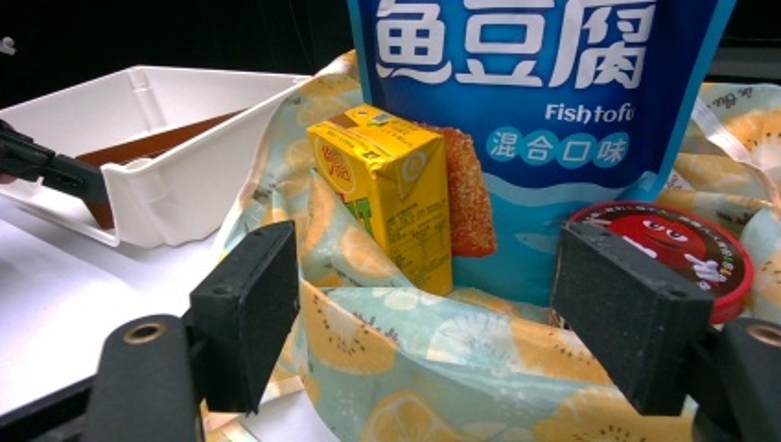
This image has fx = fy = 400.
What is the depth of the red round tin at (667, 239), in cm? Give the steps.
True size ~ 5.9 cm
Opposite edges: (616, 203), (745, 295)
Size in pixels = sqrt((745 - 616)**2 + (295 - 203)**2) = 158 px
Depth = focal length * true size / size in pixels = 400 * 5.9 / 158 = 14.9 cm
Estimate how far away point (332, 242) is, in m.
0.19
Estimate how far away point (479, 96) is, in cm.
18.1
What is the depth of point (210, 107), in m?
0.47
